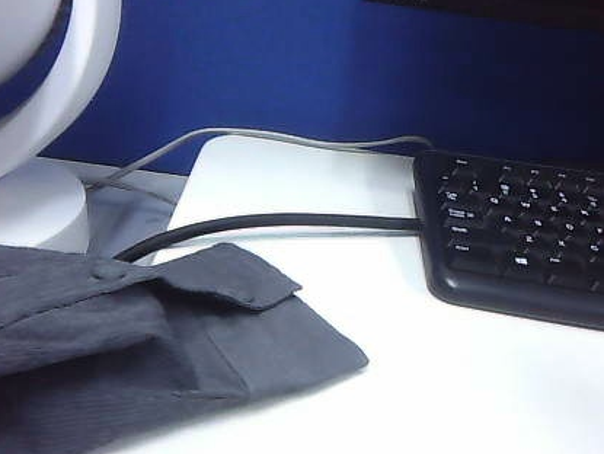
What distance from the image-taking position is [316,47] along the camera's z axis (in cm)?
52.6

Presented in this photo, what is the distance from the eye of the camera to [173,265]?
33.0 cm

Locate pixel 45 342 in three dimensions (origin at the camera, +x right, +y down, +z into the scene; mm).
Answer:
(-81, 37, 211)

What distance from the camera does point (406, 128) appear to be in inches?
21.91

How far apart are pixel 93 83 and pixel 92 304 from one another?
0.177 metres

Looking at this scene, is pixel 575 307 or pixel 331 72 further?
pixel 331 72

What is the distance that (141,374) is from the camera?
231 mm

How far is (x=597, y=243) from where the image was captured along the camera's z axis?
38.1 cm

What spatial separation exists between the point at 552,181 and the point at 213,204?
22.3cm

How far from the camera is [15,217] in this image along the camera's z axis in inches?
14.56

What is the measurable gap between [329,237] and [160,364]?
0.181 metres

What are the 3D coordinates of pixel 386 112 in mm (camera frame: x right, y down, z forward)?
(70, -95, 550)

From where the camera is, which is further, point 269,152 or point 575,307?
point 269,152

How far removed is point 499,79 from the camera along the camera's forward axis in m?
0.531

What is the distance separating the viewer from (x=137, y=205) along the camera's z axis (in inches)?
19.89

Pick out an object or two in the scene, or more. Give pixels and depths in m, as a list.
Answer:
- counter (542, 443): 0.263 m

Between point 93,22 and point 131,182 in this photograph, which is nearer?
point 93,22

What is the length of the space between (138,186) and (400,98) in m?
0.225
